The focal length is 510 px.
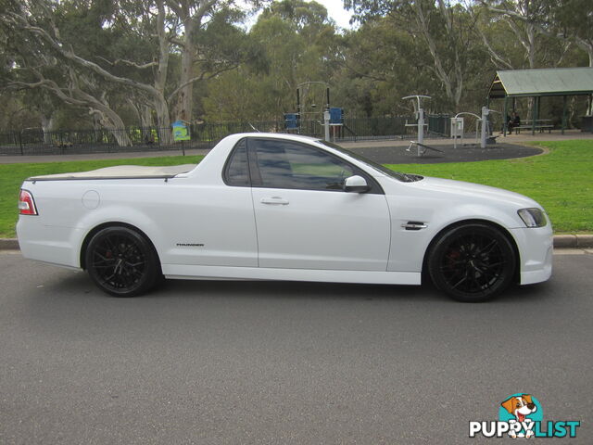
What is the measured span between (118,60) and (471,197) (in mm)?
32757

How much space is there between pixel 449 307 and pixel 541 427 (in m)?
1.85

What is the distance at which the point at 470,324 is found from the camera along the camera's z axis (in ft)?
14.0

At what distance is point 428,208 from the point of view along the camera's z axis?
4.68 meters

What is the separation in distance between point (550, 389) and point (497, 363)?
42 centimetres

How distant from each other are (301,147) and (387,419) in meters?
2.84

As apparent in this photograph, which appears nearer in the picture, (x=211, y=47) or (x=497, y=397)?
(x=497, y=397)

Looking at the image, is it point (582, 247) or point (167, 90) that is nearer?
point (582, 247)

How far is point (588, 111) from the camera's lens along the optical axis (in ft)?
101

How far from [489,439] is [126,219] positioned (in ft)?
12.1

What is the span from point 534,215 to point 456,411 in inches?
96.0

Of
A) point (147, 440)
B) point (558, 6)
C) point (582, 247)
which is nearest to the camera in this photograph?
point (147, 440)

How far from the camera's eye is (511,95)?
26.7 meters

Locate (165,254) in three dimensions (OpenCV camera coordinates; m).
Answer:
(-1.28, 0.31, 5.01)

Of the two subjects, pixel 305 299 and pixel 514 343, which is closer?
pixel 514 343

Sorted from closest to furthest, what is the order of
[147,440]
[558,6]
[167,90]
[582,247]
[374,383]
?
[147,440]
[374,383]
[582,247]
[558,6]
[167,90]

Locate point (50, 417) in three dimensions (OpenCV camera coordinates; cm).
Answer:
(-145, 115, 302)

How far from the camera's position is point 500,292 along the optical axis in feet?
15.6

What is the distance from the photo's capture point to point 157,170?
5.57 m

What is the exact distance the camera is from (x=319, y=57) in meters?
56.2

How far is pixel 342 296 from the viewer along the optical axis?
5.06 meters

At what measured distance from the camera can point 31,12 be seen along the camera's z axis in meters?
31.5

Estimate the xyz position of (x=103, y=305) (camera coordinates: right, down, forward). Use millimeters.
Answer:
(-1861, 799, 4938)
